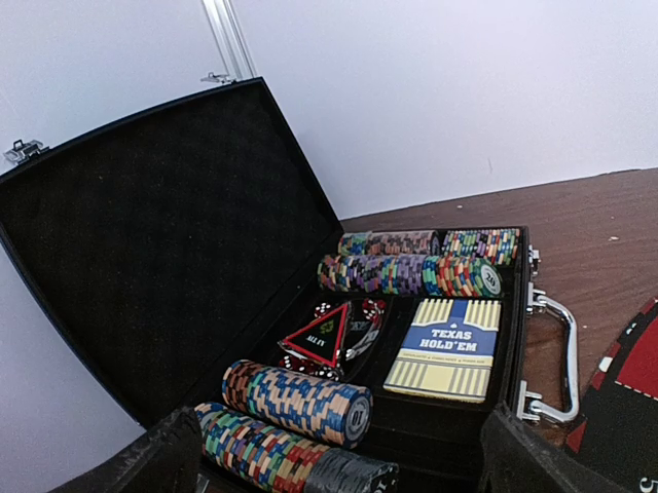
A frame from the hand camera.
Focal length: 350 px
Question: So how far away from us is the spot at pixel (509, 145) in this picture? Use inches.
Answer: 17.0 in

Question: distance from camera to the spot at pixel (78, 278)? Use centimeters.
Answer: 17.6 cm

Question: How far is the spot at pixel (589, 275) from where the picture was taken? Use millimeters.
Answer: 257 mm

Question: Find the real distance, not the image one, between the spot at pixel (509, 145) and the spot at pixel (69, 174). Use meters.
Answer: 0.501 m

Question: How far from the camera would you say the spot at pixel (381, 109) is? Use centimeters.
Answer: 45.1 cm

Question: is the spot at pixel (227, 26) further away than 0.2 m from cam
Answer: yes

